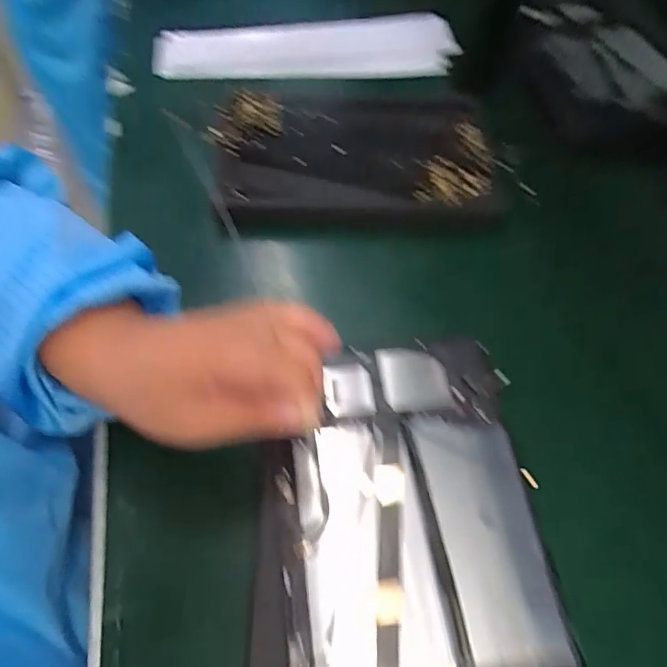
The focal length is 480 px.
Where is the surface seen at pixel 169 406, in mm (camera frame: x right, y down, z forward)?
(-77, 36, 224)

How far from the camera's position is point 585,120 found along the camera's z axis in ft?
1.525

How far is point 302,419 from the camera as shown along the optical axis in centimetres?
22.9

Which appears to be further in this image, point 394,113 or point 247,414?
point 394,113

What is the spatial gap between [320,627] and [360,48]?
56.7 cm

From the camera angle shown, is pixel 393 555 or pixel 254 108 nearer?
pixel 393 555

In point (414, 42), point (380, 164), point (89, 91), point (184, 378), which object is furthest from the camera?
point (89, 91)

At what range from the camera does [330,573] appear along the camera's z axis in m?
0.251

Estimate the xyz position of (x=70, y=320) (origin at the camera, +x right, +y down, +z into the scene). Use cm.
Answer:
(-12.5, -0.5, 23.1)

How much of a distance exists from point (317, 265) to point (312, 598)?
0.297 m

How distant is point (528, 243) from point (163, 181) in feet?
1.057

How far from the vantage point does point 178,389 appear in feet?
0.716

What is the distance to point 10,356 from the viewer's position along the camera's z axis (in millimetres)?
236

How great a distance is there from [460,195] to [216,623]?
37.8 cm

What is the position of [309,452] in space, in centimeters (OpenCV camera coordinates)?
(-1.4, 7.5, 28.7)

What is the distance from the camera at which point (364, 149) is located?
0.466 m

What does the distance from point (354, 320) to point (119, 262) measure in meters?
0.280

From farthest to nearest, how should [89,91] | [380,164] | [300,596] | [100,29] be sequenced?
[89,91] → [100,29] → [380,164] → [300,596]

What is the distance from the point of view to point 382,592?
0.245 m

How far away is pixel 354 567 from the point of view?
0.253 m

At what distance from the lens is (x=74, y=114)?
34.14 inches

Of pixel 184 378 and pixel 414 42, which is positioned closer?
pixel 184 378
